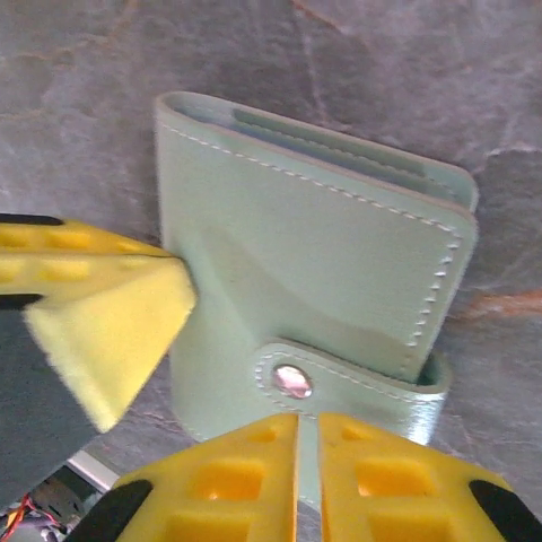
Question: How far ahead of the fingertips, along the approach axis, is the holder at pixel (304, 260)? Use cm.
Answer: 1.4 centimetres

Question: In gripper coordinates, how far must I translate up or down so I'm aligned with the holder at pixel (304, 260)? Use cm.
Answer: up: 3.4 centimetres

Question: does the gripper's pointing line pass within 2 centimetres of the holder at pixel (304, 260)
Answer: no

